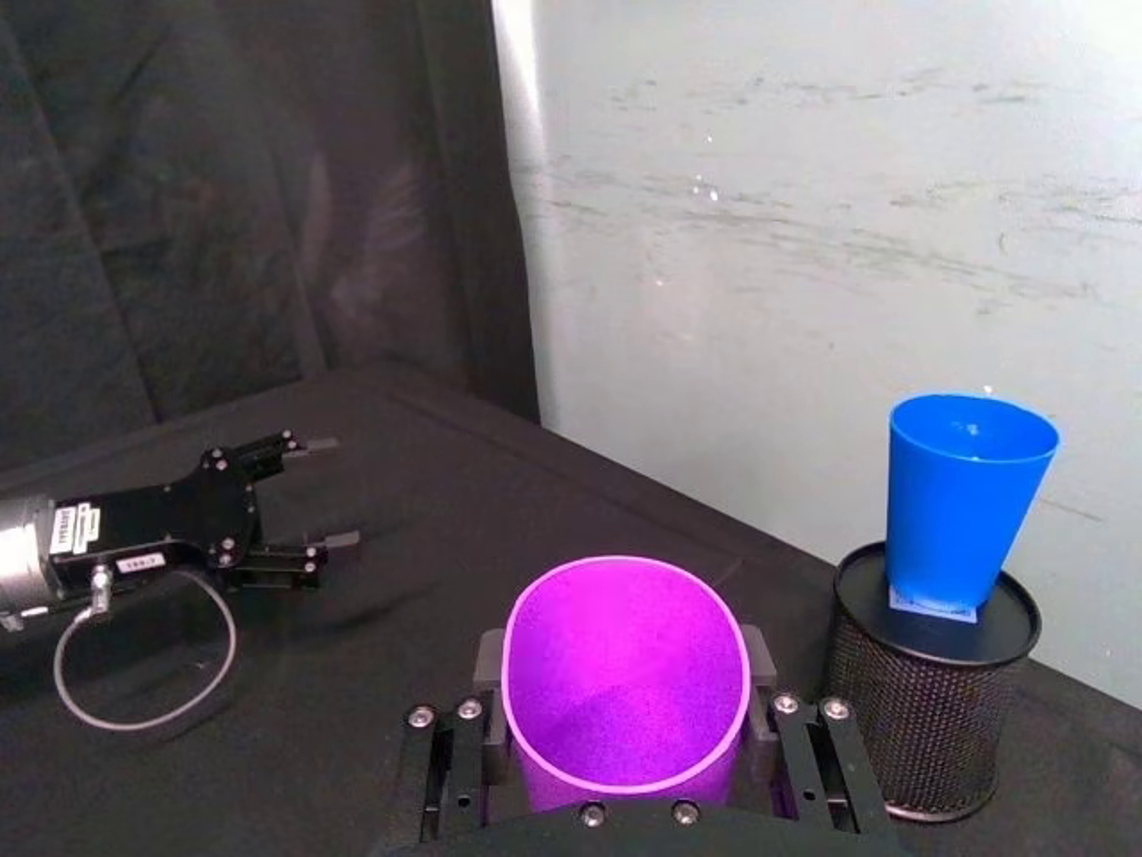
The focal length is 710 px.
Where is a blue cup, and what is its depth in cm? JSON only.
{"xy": [960, 518], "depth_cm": 27.8}
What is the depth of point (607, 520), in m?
0.551
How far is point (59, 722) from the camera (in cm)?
39.9
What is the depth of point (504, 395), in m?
1.035
